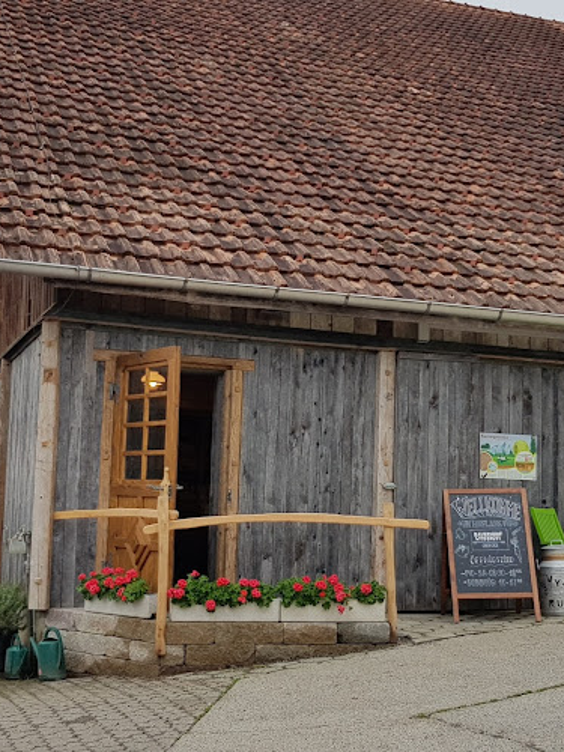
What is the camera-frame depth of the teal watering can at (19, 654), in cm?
880.5
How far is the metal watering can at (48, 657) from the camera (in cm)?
857.0
